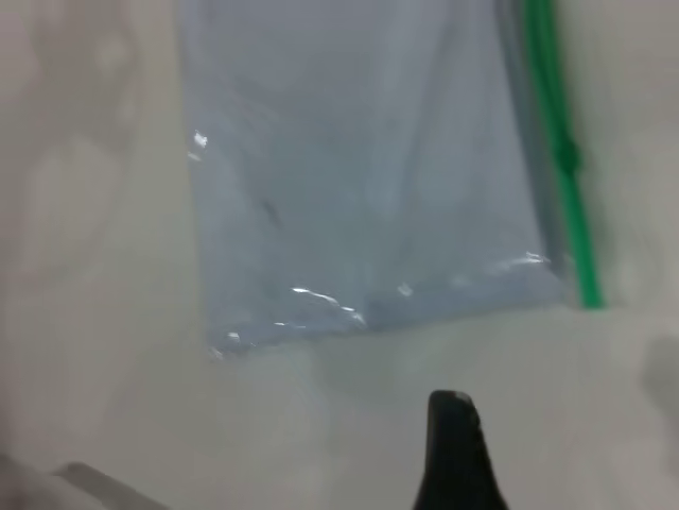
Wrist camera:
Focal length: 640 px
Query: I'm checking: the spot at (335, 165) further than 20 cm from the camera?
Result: yes
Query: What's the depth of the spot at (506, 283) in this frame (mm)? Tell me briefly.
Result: The depth of the spot at (506, 283) is 284 mm.
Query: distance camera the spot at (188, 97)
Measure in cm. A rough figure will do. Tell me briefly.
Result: The depth of the spot at (188, 97) is 40 cm.
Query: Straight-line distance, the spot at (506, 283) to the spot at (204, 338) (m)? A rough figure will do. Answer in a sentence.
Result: The direct distance between the spot at (506, 283) and the spot at (204, 338) works out to 0.20 m.
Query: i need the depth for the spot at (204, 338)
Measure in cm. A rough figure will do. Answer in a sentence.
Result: The distance between the lens and the spot at (204, 338) is 40 cm.
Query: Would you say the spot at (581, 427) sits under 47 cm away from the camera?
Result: yes
